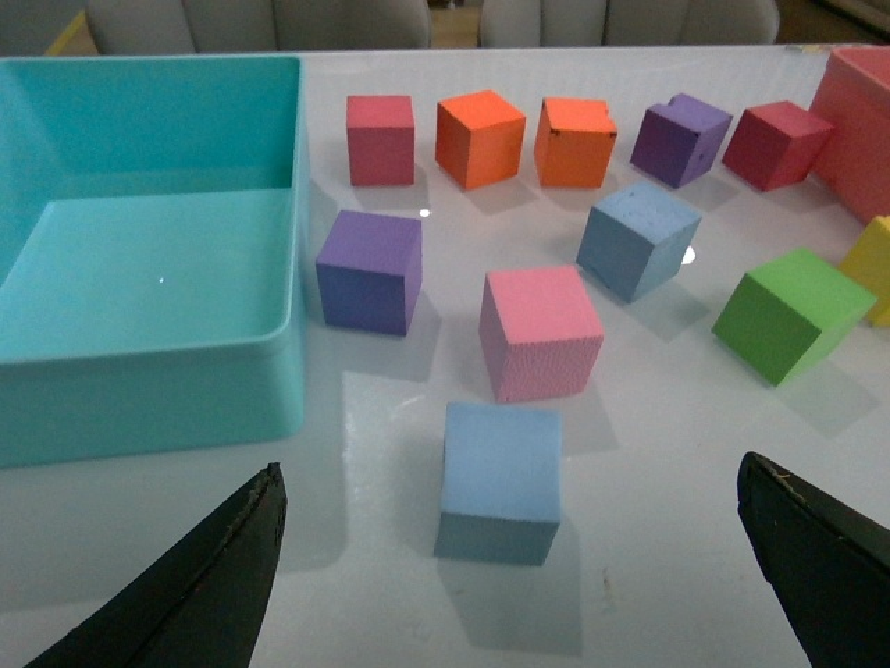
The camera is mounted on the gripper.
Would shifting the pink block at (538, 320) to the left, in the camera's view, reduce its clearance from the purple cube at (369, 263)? yes
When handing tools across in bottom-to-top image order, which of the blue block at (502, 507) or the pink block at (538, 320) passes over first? the blue block
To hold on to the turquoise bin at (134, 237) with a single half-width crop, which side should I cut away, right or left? right
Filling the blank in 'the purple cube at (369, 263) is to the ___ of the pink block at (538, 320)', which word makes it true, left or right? left
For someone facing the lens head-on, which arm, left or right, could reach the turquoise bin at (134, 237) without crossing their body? right
